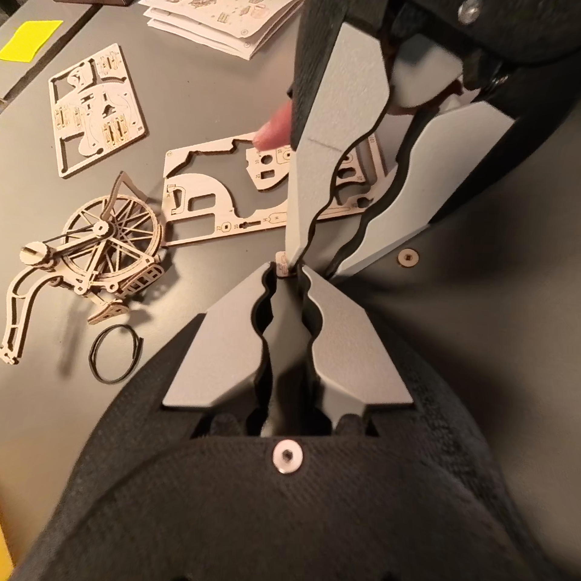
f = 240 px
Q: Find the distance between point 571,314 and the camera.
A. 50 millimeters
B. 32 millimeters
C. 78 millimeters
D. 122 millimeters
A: D.
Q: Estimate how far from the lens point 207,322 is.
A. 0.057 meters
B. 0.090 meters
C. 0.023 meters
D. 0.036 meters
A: B.
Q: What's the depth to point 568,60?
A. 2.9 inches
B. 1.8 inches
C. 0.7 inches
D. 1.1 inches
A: A.
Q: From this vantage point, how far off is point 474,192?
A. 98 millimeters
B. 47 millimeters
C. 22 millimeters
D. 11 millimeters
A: A.
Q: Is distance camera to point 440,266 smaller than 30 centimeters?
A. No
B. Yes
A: B.
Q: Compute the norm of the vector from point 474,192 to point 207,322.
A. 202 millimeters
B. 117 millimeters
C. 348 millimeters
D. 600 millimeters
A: B.
